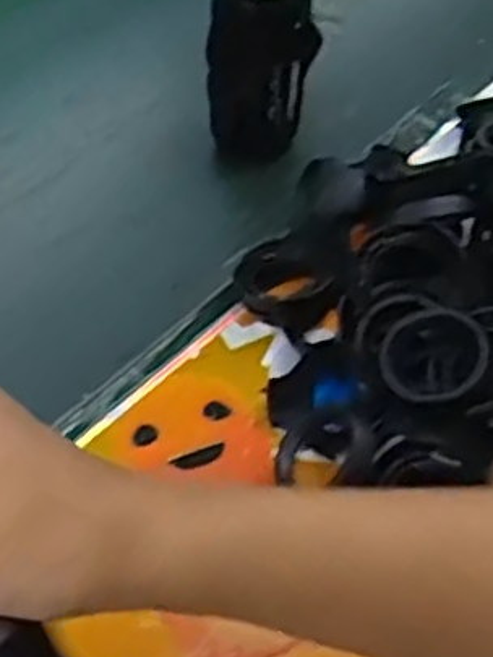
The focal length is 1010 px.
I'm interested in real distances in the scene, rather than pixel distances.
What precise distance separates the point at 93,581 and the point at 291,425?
265 millimetres

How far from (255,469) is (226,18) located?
30.6cm

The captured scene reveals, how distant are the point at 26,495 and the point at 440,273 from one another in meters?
0.348

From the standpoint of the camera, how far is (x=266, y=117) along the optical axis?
0.722m

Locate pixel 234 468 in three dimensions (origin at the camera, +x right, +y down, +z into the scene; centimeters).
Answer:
(-0.8, 7.8, 57.3)

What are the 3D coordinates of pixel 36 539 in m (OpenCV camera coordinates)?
(-0.067, 0.067, 0.320)

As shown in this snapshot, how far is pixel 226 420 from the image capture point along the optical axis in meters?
0.592

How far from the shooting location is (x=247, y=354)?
2.093 feet

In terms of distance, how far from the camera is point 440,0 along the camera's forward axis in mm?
952

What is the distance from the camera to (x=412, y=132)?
76.2 centimetres

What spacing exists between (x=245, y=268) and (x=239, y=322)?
1.37 inches

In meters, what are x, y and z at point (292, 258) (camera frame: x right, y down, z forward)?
(0.028, -0.044, 0.642)

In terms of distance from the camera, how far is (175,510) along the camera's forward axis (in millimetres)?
351

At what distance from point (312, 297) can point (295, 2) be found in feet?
0.659

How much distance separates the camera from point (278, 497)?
1.190 feet

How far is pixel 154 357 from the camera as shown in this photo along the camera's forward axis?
2.045ft

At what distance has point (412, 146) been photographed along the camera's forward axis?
29.54 inches
